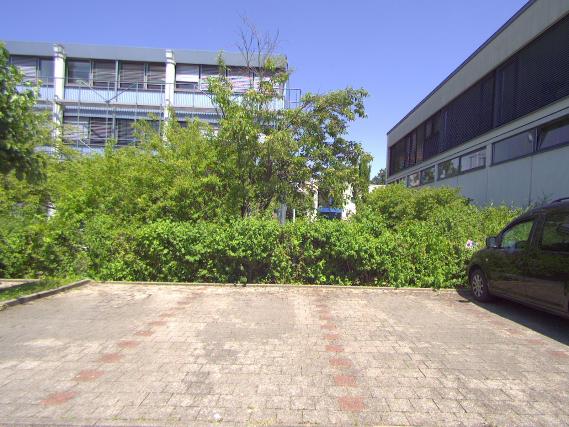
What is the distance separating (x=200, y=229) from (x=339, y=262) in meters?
3.32

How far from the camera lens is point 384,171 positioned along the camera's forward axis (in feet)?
106

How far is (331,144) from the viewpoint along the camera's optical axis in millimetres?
11362

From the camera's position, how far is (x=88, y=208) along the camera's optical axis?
9207 millimetres

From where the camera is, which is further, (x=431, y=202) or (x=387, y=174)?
(x=387, y=174)

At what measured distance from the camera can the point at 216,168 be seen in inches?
366

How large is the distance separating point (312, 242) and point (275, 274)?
1.10 meters

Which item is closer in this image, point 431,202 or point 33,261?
point 33,261

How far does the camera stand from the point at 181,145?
30.4 ft

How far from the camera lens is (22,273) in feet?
26.6

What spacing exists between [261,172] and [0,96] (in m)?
6.16

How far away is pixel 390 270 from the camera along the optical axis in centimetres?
784

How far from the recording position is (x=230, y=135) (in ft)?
27.3

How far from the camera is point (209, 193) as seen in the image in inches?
392

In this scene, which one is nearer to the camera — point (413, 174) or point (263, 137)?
point (263, 137)

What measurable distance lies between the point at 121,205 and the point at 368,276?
6846mm

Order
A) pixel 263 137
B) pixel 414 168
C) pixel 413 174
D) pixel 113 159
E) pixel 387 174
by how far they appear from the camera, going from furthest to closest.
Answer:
pixel 387 174, pixel 413 174, pixel 414 168, pixel 113 159, pixel 263 137

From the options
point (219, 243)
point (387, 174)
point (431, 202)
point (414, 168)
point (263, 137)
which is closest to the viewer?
point (219, 243)

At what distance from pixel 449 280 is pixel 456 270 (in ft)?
1.74

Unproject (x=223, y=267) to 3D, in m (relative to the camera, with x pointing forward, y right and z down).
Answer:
(7.68, -1.33, 1.12)

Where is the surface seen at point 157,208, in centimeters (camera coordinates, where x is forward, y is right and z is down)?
(877, -312, -12)

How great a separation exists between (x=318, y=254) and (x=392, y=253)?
1.71 m

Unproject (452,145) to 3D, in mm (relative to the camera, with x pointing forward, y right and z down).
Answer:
(18352, 8975, -3487)
